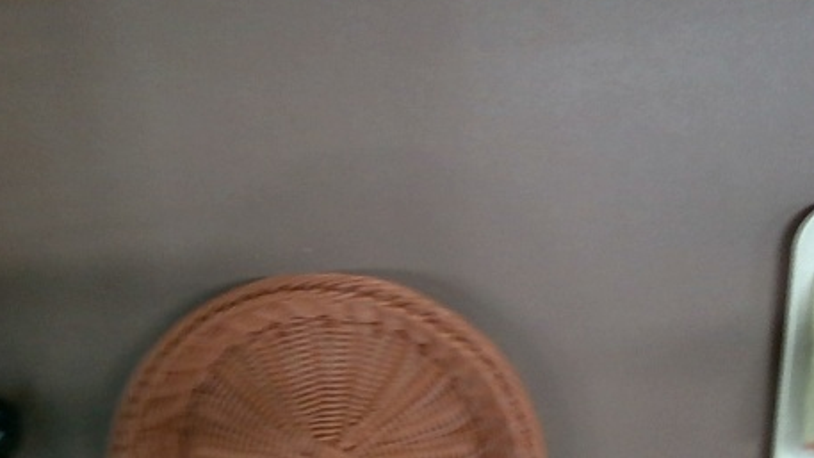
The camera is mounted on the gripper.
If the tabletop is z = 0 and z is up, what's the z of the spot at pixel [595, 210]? 0.0 in
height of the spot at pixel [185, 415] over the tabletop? 0.6 in
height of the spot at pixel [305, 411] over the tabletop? 0.7 in
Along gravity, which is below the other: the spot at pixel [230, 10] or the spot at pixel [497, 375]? the spot at pixel [230, 10]
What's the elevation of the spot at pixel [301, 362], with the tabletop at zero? 0.7 in
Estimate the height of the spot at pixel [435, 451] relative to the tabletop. 0.6 in
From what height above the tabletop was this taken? 18.9 in
